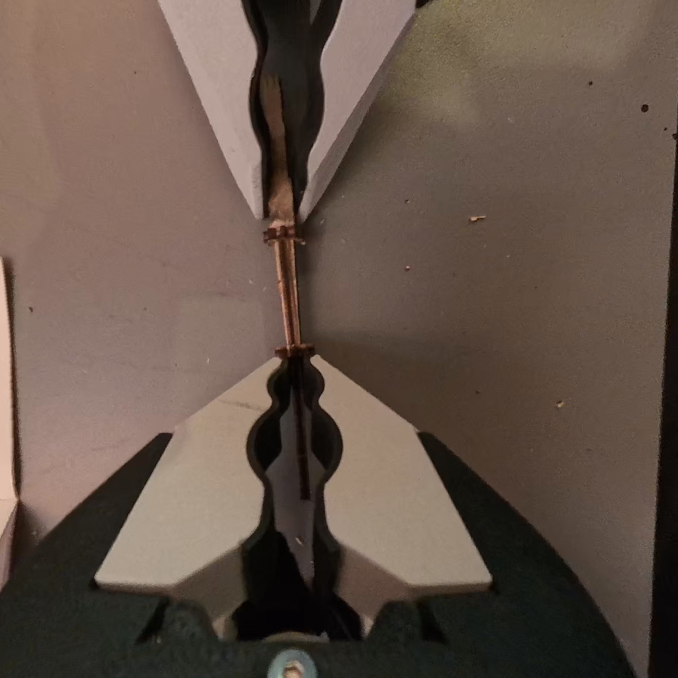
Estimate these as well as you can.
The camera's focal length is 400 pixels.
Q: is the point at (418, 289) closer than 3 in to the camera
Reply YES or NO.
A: NO
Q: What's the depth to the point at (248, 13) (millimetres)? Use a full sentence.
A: From the viewpoint of this photo, the point at (248, 13) is 107 mm away.
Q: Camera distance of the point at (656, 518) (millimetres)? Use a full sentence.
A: Along the camera's viewing axis, the point at (656, 518) is 180 mm out.
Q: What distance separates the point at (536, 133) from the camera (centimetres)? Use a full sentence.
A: Along the camera's viewing axis, the point at (536, 133) is 17 cm out.
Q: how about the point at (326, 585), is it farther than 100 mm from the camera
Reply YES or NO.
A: NO
